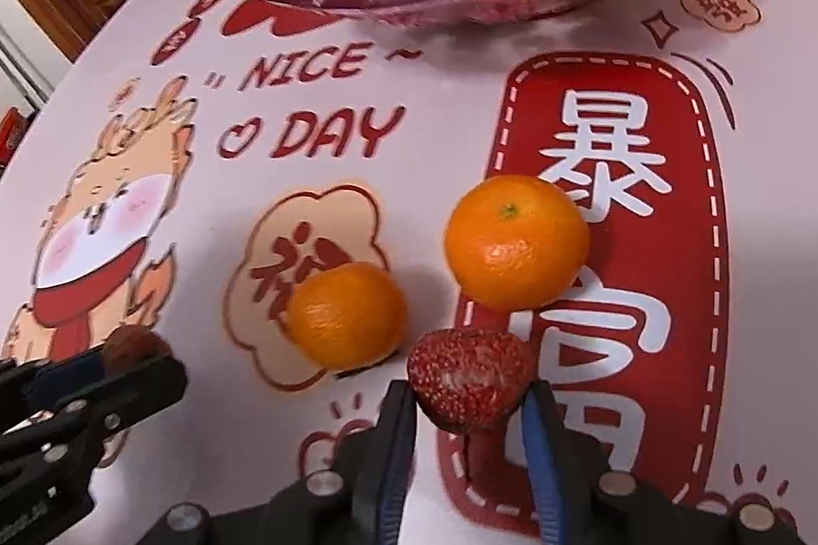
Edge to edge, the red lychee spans 3.2cm.
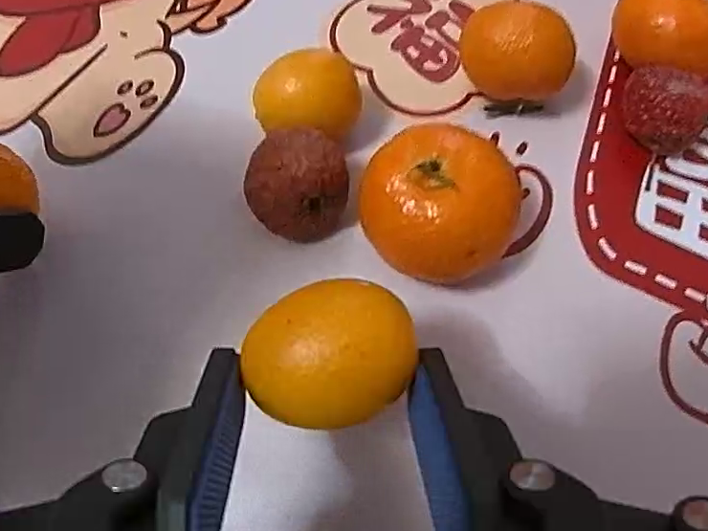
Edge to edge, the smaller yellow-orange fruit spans 3.4cm.
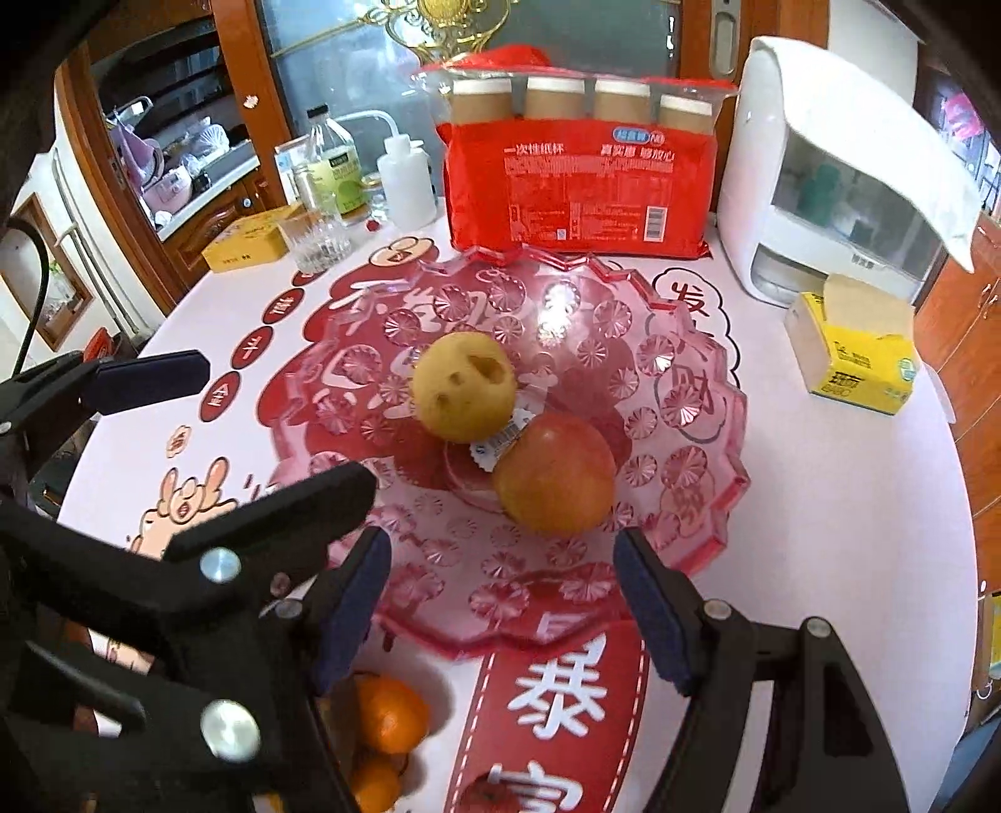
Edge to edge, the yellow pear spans 6.5cm.
